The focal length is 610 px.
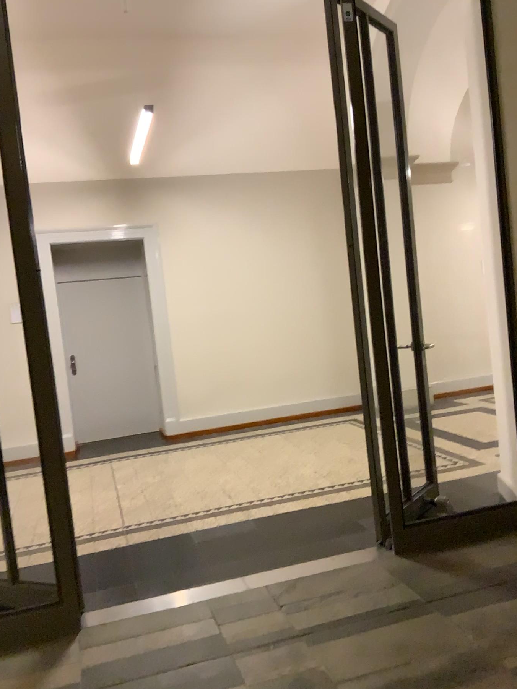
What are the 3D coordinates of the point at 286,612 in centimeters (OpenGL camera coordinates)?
(13, -123, -280)

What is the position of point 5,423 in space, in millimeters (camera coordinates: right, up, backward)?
(-1318, -413, -3174)

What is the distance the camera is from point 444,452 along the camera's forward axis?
15.4 ft

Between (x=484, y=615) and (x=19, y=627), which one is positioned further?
(x=19, y=627)

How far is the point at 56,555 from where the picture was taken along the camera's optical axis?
2913mm

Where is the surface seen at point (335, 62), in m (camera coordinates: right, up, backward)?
(0.40, 1.46, -3.16)

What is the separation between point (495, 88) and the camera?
11.2ft

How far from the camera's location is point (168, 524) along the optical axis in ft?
13.6

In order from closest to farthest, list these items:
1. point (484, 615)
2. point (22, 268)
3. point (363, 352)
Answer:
point (484, 615) < point (22, 268) < point (363, 352)

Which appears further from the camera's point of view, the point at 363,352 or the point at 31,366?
the point at 363,352

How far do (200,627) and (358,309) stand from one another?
1.77 metres

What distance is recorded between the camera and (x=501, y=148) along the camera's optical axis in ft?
11.4

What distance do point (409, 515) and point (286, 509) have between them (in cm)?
100

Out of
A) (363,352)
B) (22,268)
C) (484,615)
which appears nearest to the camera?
(484,615)

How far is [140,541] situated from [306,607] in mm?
1384

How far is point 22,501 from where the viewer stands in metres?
4.39

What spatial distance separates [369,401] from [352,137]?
1413 millimetres

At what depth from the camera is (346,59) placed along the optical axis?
3179 mm

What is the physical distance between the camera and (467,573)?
2.99m

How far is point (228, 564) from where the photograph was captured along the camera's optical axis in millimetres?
3395

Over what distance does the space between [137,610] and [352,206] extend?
235 cm

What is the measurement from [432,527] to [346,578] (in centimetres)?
62
